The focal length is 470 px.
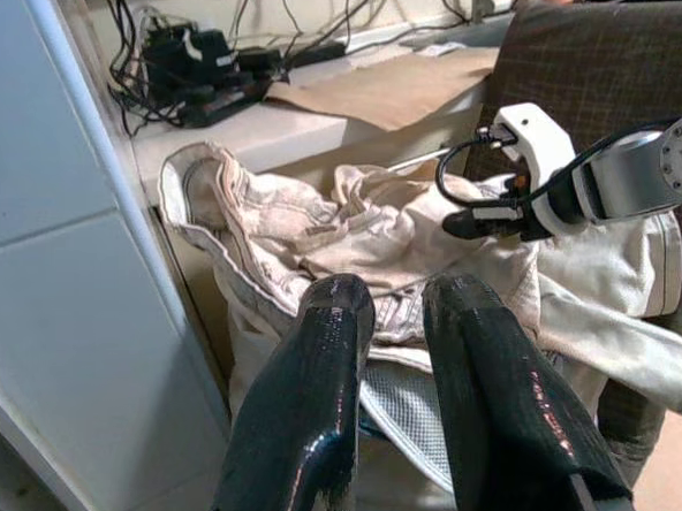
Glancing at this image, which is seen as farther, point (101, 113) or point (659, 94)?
point (659, 94)

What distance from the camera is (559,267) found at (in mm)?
420

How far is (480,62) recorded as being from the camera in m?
0.791

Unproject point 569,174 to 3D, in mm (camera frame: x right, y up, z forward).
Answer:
(166, 59, 333)

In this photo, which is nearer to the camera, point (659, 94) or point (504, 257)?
point (504, 257)

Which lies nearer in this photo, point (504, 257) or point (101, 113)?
point (101, 113)

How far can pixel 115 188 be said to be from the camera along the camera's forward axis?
31.6cm

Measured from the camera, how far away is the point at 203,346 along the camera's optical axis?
1.385ft

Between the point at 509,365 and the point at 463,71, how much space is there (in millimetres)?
790

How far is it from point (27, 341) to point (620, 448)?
643 millimetres

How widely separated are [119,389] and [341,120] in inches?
16.67

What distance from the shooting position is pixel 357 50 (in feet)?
3.357

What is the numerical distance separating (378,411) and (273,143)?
1.326 feet

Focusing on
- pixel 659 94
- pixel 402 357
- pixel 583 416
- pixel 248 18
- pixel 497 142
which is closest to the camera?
pixel 583 416

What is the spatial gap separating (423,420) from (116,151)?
27.3 centimetres

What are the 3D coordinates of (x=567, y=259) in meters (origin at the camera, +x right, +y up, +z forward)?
(0.209, -0.004, 0.425)

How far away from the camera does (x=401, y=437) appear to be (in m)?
0.295

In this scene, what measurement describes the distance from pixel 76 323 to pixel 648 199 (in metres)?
0.406

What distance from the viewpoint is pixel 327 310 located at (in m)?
0.081

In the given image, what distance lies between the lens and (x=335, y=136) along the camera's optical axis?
2.076 feet

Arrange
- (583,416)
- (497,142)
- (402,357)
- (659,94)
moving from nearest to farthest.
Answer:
(583,416) < (402,357) < (497,142) < (659,94)

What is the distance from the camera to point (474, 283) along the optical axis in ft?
0.292

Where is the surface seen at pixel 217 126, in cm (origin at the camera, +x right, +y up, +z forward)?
(-18.3, 19.2, 69.9)
